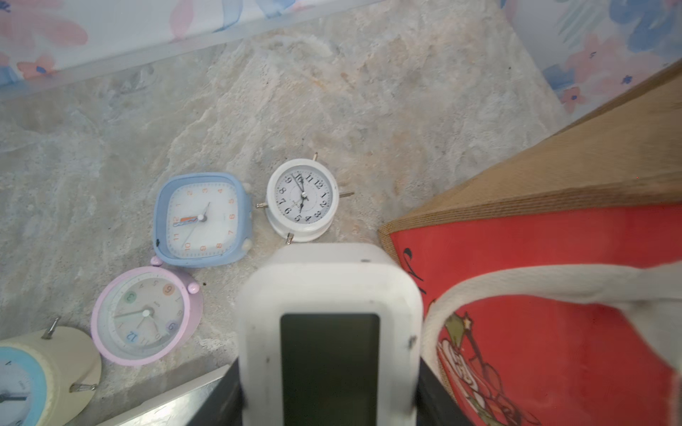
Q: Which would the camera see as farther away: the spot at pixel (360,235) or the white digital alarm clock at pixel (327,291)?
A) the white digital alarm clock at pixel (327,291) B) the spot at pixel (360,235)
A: B)
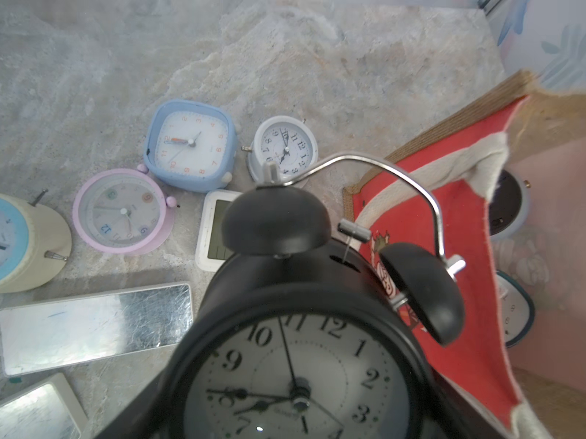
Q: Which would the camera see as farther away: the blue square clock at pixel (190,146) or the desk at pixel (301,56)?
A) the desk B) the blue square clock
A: A)
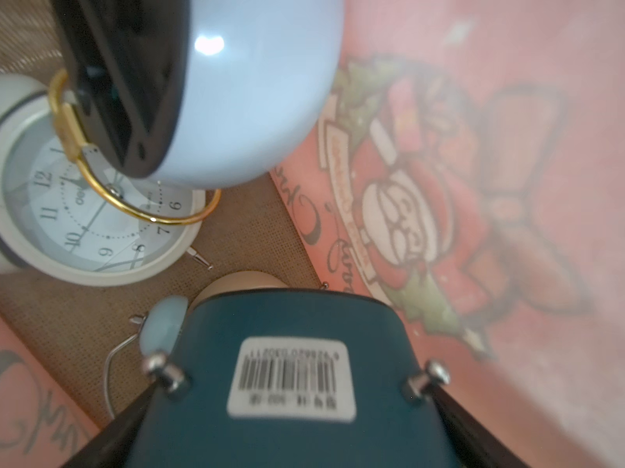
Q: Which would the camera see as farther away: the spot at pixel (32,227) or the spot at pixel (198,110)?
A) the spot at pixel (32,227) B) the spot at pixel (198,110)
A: A)
